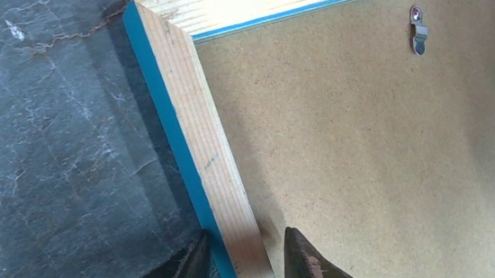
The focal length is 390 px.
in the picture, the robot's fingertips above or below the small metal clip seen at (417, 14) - below
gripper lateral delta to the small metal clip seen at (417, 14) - right 0.080 m
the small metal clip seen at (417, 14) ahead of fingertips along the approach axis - 0.096 m
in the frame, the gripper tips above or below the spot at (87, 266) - above
